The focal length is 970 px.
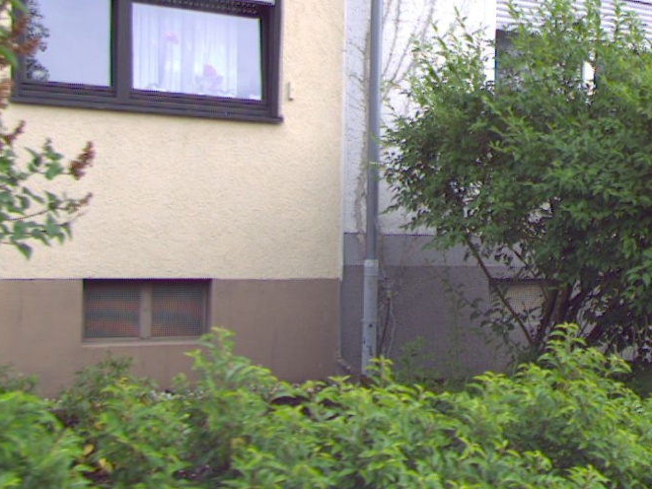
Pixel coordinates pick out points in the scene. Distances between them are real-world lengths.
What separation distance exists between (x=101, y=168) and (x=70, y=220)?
0.42 metres

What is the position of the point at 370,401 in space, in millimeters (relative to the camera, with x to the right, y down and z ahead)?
(340, 1128, 7250)

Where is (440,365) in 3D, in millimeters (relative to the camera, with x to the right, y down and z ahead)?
(937, 947, 7848)

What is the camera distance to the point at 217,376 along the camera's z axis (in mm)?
7623

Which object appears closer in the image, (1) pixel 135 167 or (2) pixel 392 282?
(1) pixel 135 167

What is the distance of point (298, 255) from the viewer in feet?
25.8

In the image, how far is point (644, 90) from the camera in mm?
5082

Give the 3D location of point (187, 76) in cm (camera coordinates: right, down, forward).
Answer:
(-106, -127, 779)

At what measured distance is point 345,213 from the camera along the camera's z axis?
26.2 feet

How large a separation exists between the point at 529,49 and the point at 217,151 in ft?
9.43

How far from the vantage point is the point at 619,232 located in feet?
17.5

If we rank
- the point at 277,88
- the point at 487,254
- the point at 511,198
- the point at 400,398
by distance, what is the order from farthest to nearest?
the point at 487,254, the point at 277,88, the point at 400,398, the point at 511,198

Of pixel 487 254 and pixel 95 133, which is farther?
pixel 487 254

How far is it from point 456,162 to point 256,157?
6.22 ft

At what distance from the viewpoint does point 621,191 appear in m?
5.19

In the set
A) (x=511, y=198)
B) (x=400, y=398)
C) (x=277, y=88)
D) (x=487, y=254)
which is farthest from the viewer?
(x=487, y=254)

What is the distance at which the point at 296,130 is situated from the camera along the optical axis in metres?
7.82

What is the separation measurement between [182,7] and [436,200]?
2.71m

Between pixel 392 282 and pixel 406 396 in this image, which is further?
pixel 392 282

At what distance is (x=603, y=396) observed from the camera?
6487 millimetres

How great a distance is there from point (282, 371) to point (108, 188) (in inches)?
76.2

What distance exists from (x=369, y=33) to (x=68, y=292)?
3016 millimetres

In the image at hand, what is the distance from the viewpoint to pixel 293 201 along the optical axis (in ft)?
25.8
